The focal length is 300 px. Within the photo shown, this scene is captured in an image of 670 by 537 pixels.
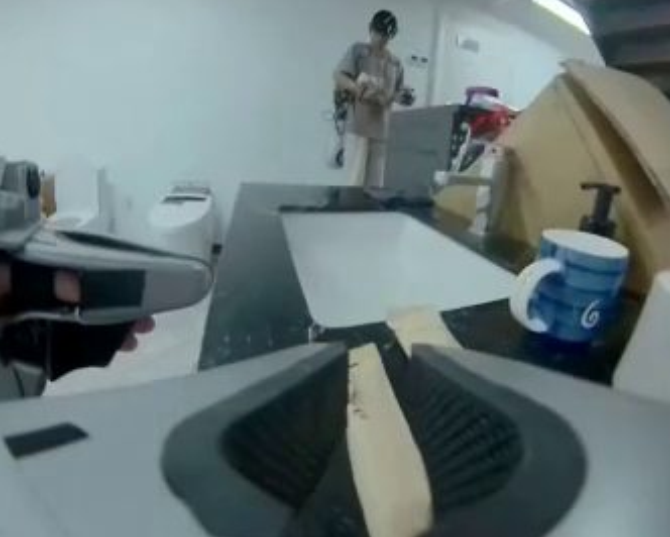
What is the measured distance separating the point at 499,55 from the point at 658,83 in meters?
1.664

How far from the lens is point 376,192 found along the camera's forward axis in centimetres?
79.7

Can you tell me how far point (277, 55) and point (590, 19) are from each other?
229.8 cm

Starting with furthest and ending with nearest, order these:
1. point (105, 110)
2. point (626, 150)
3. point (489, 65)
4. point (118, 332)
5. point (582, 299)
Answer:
point (489, 65) > point (105, 110) > point (626, 150) > point (582, 299) > point (118, 332)

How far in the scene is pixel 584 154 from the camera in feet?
1.047

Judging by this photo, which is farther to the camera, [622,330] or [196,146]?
[196,146]

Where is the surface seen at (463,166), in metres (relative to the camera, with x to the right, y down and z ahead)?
(0.393, -0.303, 0.842)

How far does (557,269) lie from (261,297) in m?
0.262

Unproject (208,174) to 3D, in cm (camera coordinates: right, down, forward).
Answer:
(-99.6, -68.5, 224.3)

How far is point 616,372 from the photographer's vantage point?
0.166m

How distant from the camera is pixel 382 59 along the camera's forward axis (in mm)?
1693

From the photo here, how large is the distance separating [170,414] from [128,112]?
8.679ft

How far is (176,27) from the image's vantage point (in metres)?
1.695

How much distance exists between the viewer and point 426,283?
613mm

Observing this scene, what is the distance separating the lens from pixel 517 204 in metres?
0.491

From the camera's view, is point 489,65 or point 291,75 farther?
point 489,65

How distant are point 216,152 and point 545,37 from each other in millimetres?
3720

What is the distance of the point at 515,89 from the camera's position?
2512 mm

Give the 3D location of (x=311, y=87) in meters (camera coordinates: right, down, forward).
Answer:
(-0.221, -1.394, 2.119)

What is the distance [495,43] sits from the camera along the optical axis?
88.62 inches

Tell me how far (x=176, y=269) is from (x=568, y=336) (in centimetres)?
28.2

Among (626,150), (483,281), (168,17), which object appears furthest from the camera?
(168,17)

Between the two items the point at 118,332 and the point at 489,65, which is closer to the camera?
the point at 118,332
